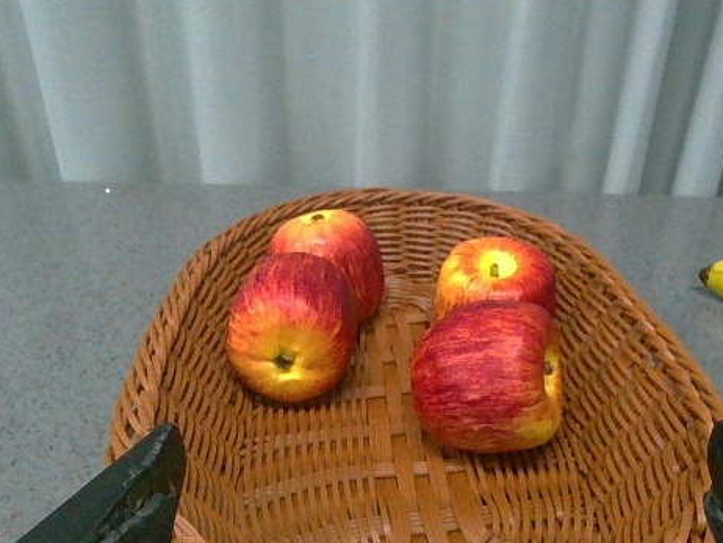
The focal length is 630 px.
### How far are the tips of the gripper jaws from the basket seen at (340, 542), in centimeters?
16.5

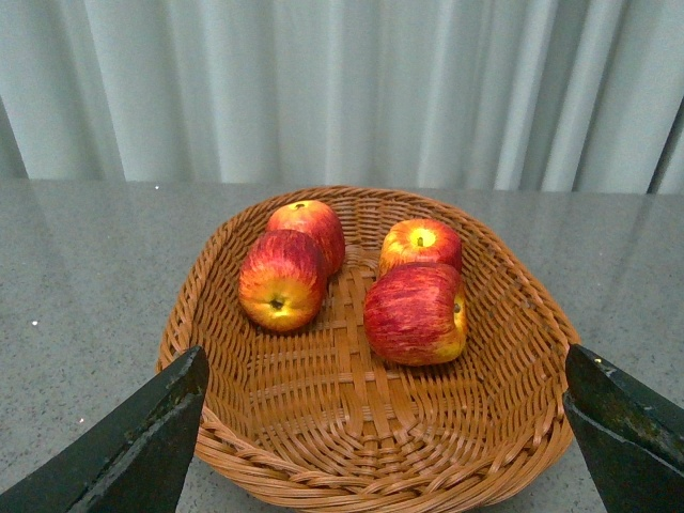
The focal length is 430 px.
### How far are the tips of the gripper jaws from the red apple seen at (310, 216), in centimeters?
26.4

